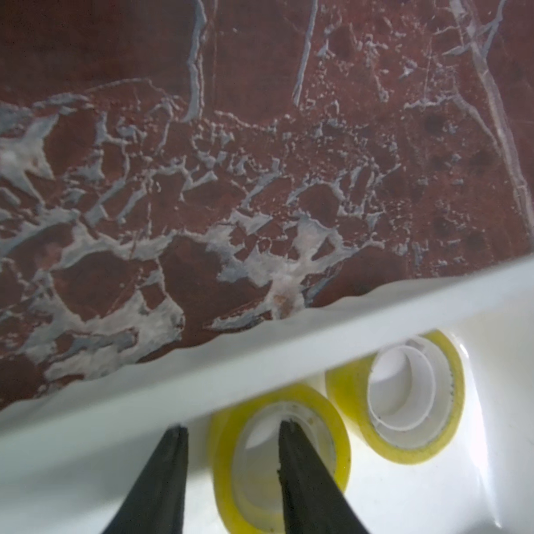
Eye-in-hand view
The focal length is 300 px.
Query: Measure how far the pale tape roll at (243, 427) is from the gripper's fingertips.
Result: 0.6 centimeters
